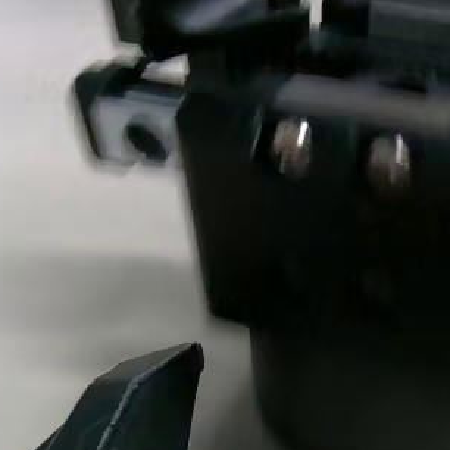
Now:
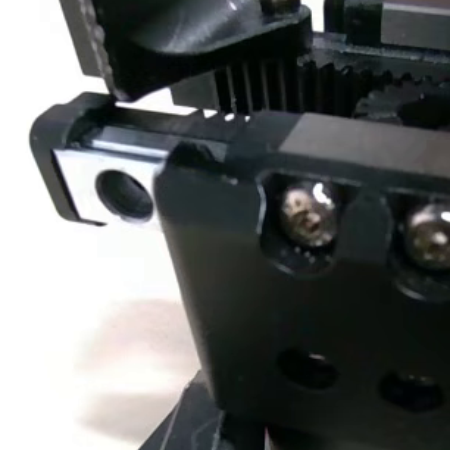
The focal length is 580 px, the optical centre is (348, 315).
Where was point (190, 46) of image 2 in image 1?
[203, 23]
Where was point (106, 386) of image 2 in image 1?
[116, 334]
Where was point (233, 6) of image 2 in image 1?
out of view
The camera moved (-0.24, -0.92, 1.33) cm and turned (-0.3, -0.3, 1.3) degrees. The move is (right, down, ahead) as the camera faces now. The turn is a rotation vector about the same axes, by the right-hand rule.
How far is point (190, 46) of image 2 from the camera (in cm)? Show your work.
In image 1: (203, 23)
Lens distortion: small
Corrected for the turn = (203, 23) rotated by (0.3, 0.3, -1.3) degrees = (199, 23)
Shift in y = 23 − 46 = -23 px
Pixels from centre = 23 − 315 = -292 px
Depth = (focal length × move down − pixels from centre × move ahead) / shift = (580 × (-0.92) − (-292) × 1.33) / (-23) = (-533.6 − (-388.36)) / (-23) = -145.24 / (-23) = 6.3 cm
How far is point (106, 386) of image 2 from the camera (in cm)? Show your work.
In image 1: (116, 334)
Lens distortion: small
Corrected for the turn = (116, 334) rotated by (0.3, 0.3, -1.3) degrees = (120, 336)
Shift in y = 336 − 386 = -50 px
Pixels from centre = 336 − 315 = 21 px
Depth = (focal length × move down − pixels from centre × move ahead) / shift = (580 × (-0.92) − 21 × 1.33) / (-50) = (-533.6 − 27.93) / (-50) = -561.53 / (-50) = 11.2 cm
